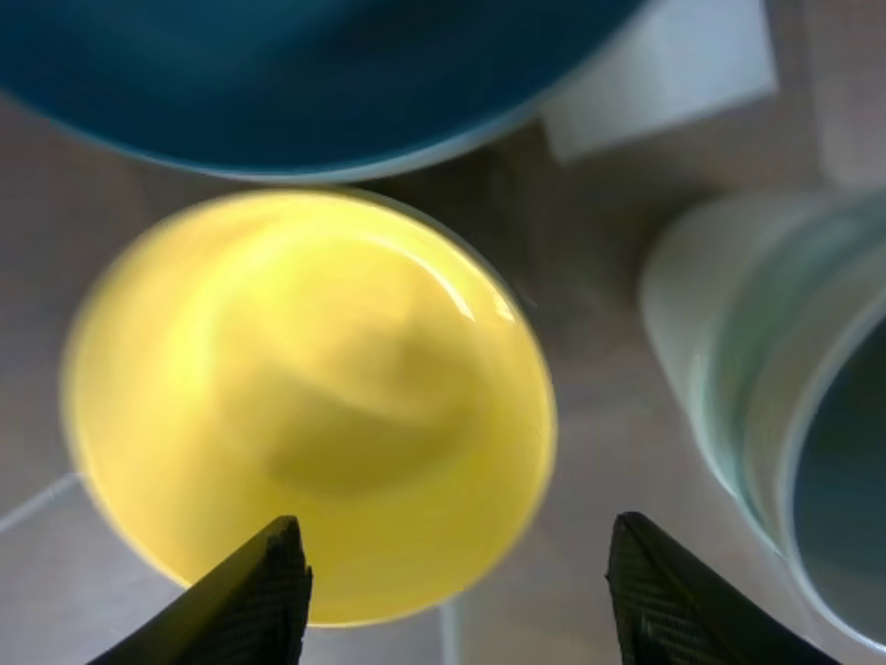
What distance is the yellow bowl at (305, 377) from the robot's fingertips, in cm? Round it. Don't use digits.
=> twelve centimetres
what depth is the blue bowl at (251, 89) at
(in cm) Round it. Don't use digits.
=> fifteen centimetres
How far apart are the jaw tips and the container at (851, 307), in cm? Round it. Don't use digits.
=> seven centimetres
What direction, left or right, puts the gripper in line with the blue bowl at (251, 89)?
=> left
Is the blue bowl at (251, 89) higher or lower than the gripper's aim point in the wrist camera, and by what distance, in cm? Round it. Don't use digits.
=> up: six centimetres
